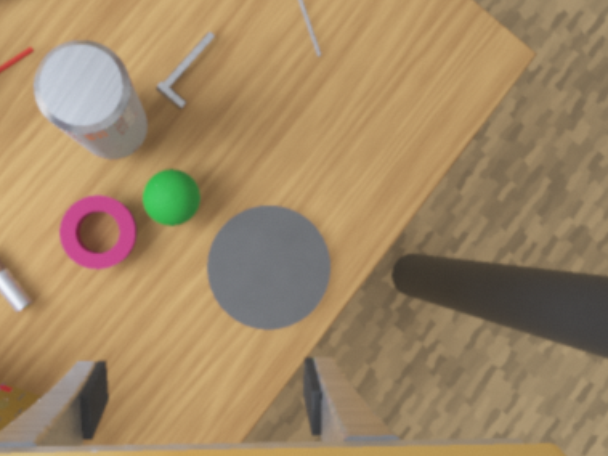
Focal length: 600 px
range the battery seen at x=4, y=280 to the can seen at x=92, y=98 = 18.3 centimetres
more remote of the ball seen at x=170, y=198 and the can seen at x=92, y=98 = the ball
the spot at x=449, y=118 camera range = 50.1 centimetres
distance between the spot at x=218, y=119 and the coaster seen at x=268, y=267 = 12.3 centimetres
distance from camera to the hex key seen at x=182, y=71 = 45.1 centimetres
